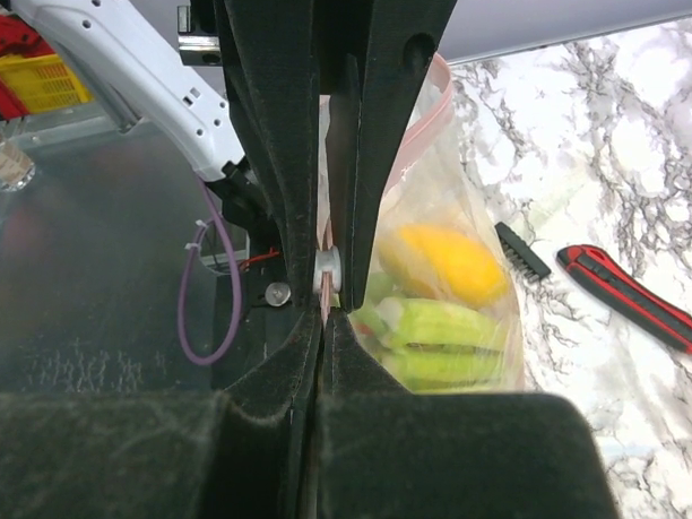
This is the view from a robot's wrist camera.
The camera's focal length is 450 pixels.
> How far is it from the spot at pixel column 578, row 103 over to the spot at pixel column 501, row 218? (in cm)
20cm
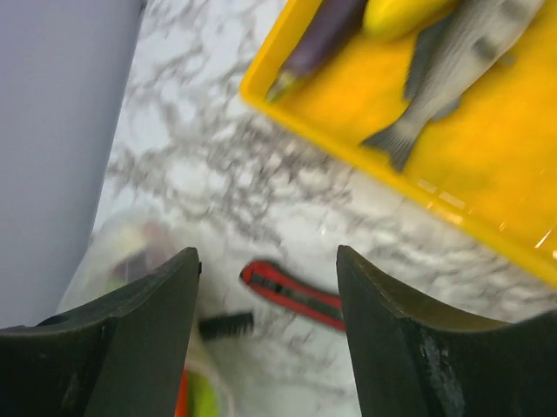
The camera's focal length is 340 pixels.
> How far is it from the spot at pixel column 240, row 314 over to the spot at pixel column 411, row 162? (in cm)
24cm
